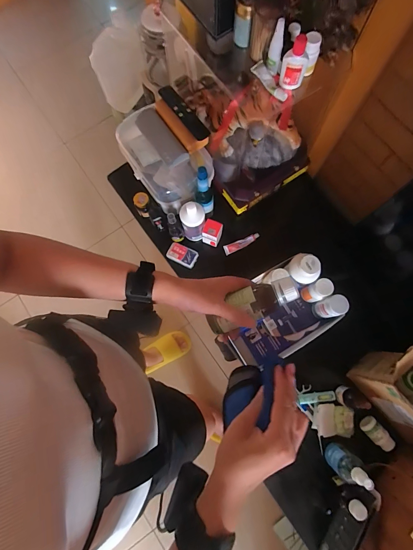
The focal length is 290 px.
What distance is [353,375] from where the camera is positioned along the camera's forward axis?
701 mm

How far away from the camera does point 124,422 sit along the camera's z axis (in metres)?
0.35

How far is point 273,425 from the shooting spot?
1.006 ft

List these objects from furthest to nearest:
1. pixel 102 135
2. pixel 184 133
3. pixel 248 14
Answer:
1. pixel 102 135
2. pixel 184 133
3. pixel 248 14

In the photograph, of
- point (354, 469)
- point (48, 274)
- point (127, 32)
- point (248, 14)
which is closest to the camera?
point (48, 274)

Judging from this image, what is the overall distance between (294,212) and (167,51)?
0.59m

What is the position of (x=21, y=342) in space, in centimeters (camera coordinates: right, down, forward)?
(-15.3, 5.6, 23.9)

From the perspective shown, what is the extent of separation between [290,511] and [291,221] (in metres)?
0.81

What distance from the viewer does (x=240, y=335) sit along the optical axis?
2.467 ft

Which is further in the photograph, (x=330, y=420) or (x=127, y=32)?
(x=127, y=32)

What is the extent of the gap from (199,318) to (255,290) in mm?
915

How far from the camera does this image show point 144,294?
38.1cm

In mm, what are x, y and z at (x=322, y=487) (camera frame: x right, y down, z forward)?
(281, 518, 704)

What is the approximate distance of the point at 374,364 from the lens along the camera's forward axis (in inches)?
26.08

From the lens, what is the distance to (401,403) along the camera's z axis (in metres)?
0.59

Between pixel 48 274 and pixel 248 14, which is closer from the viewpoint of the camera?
pixel 48 274

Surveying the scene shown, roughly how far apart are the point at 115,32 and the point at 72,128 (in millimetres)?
1143

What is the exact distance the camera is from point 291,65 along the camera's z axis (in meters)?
0.48

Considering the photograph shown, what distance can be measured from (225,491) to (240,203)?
0.65 meters

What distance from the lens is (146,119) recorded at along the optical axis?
2.326 feet

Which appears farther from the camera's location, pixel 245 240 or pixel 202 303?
pixel 245 240

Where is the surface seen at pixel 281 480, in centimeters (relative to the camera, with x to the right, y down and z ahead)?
(19.4, 52.8, 74.3)

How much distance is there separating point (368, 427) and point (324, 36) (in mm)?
816
